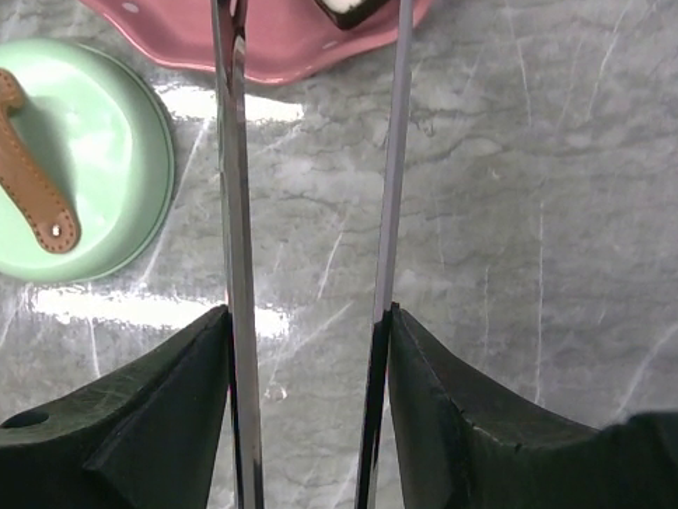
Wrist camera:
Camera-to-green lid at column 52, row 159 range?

Approximately 22.6 cm

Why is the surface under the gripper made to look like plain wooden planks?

It doesn't look like wood; it's a grey, marble-patterned surface with pale veins.

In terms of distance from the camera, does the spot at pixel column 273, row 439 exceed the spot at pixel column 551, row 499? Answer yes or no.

Yes

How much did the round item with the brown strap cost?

I can't tell its price from the photo.

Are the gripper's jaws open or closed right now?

They are open.

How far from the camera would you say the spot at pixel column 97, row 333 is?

Approximately 26.1 cm

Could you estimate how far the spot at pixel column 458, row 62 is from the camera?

Approximately 23.0 cm

